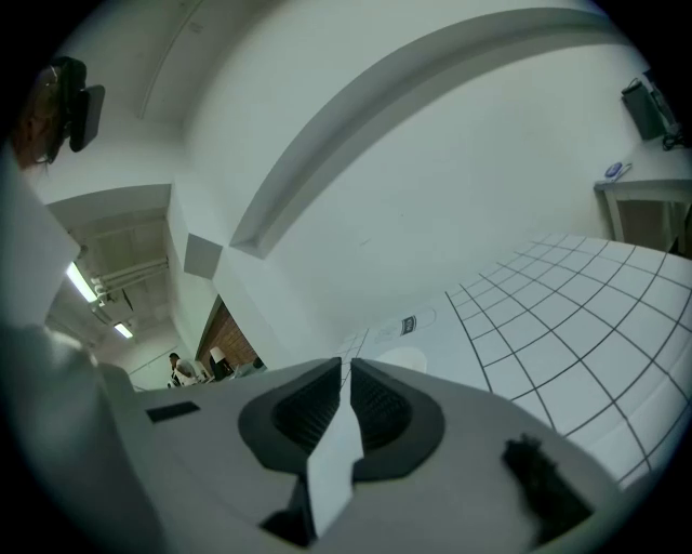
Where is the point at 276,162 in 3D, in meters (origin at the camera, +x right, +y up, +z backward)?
(-0.254, 0.402, -0.493)

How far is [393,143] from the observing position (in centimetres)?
42.3

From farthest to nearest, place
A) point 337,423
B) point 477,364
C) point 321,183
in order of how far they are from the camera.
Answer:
point 321,183, point 337,423, point 477,364

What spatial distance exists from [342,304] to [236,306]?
1.983 ft

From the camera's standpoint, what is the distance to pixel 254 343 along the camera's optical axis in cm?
81.0

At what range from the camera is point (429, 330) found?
344 millimetres

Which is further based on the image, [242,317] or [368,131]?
[242,317]

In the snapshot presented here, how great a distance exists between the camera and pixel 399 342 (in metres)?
0.380

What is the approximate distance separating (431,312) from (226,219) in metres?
0.977

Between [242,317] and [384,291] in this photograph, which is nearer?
[384,291]

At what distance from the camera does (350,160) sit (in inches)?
19.59

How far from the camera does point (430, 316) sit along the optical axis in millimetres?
391

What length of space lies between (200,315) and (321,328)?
1.555 metres

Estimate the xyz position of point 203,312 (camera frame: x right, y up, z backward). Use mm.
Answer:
(-1412, -369, -1287)

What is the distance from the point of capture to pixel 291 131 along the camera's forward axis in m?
0.443

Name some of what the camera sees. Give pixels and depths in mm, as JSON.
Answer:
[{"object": "plate", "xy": [402, 359], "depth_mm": 310}]

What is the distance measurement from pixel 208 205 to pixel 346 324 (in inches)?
39.04

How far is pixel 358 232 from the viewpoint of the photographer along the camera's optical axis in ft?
1.874
